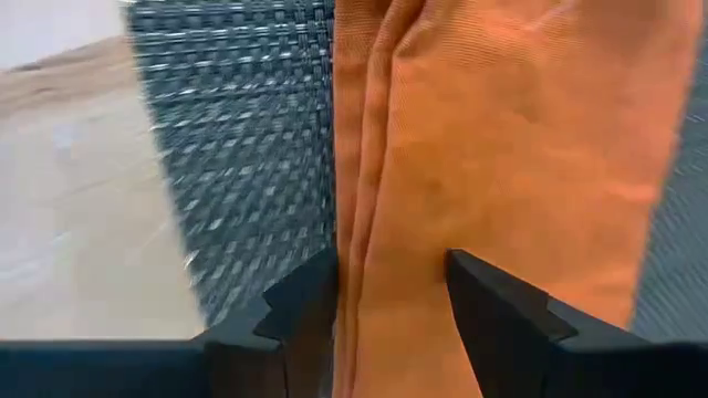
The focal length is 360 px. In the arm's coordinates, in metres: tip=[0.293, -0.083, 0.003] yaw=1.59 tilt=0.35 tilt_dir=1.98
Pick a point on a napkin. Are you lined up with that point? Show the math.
Napkin: pixel (397, 254)
Where the gripper would land: (389, 264)
Offset right in the picture ≈ 0.000 m
Offset up in the picture ≈ 0.005 m
Picture right, in the arm's axes = (cos(yaw), sin(yaw)) = (cos(1.59), sin(1.59)) = (-0.019, 1.000)
Picture up, in the arm's axes = (-sin(yaw), cos(yaw)) = (-1.000, -0.019)
Move = offset right * picture right + offset up * picture up = 0.000 * (-0.019, 1.000) + 0.005 * (-1.000, -0.019) = (-0.005, 0.000) m
Target = tip + move = (0.293, -0.083) + (-0.005, 0.000) = (0.288, -0.083) m
Length of the move = sqrt((-0.005)^2 + 0.000^2) = 0.005 m
Lined up (within 0.02 m)? 0.005 < 0.02, so yes
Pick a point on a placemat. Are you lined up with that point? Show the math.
Placemat: pixel (243, 132)
Where the gripper would land: (389, 264)
Offset right in the picture ≈ -0.039 m
Offset up in the picture ≈ 0.040 m
Picture right, in the arm's axes = (cos(yaw), sin(yaw)) = (cos(1.59), sin(1.59)) = (-0.019, 1.000)
Picture up, in the arm's axes = (-sin(yaw), cos(yaw)) = (-1.000, -0.019)
Move = offset right * picture right + offset up * picture up = -0.039 * (-0.019, 1.000) + 0.040 * (-1.000, -0.019) = (-0.039, -0.040) m
Target = tip + move = (0.293, -0.083) + (-0.039, -0.040) = (0.254, -0.123) m
Length of the move = sqrt((-0.039)^2 + (-0.040)^2) = 0.056 m
Lined up (within 0.02 m)? 0.056 >= 0.02, so no
